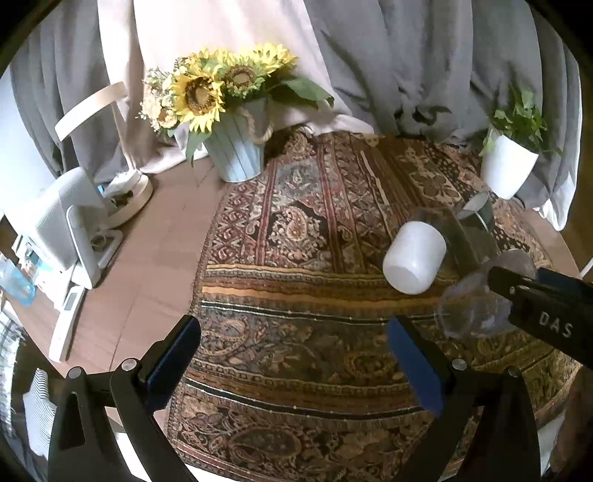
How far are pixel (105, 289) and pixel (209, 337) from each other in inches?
About 9.5 in, straight-line.

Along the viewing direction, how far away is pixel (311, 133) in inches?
About 20.1 in from the camera.

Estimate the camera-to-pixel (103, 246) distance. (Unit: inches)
I'd estimate 13.8 in.

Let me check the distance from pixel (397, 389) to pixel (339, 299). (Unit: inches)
I'd say 4.9 in.

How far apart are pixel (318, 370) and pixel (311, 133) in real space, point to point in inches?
Looks like 20.1 in.

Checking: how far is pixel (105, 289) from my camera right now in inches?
Around 11.5 in.

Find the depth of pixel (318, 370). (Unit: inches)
Close to 8.2 in.

